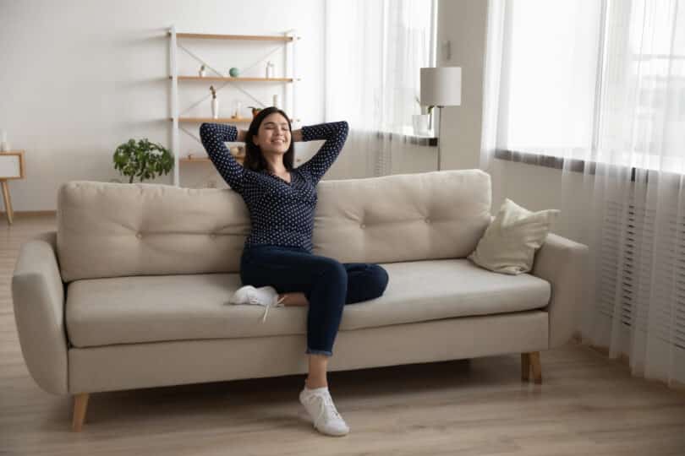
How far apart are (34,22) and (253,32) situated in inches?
79.4

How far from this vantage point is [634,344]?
3.21 meters

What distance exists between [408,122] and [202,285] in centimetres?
337

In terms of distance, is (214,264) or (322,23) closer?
(214,264)

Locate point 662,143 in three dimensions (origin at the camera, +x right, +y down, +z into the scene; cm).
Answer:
(127, -33, 304)

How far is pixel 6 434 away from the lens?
2.58 metres

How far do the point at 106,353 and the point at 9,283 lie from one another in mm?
2292

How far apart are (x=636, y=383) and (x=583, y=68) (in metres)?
1.50

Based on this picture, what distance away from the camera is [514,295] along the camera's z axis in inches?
117

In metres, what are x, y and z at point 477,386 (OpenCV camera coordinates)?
(0.54, 0.64, 3.07)

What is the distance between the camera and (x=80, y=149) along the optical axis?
7.27 meters

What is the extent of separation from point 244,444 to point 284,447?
135mm

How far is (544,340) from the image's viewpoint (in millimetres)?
3033

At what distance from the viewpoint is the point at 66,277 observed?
2969mm

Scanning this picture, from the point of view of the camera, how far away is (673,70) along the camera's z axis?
2.97 metres

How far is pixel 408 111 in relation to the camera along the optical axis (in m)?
5.91

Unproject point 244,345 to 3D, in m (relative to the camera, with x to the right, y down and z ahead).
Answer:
(-0.34, 0.42, 2.70)

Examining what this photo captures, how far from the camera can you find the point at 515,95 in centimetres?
431

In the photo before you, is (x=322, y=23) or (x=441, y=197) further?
(x=322, y=23)

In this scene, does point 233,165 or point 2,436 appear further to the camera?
point 233,165

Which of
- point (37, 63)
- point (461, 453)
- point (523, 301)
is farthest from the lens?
point (37, 63)

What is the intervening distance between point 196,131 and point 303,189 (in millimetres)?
4655

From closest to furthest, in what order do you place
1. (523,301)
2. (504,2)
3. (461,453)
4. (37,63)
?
(461,453)
(523,301)
(504,2)
(37,63)
